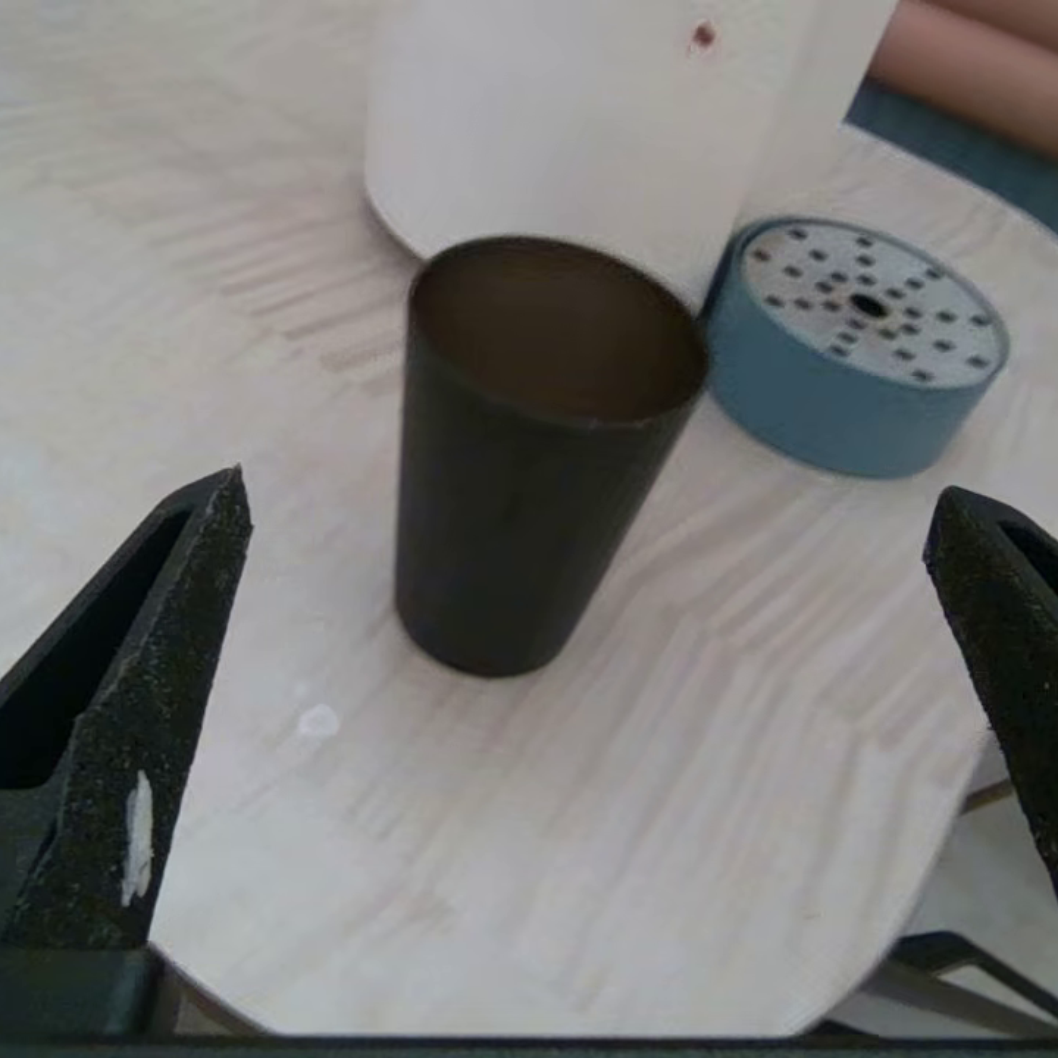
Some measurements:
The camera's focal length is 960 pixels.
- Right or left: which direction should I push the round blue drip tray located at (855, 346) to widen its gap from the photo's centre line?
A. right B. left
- A
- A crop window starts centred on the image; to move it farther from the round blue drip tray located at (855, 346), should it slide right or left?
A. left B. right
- A
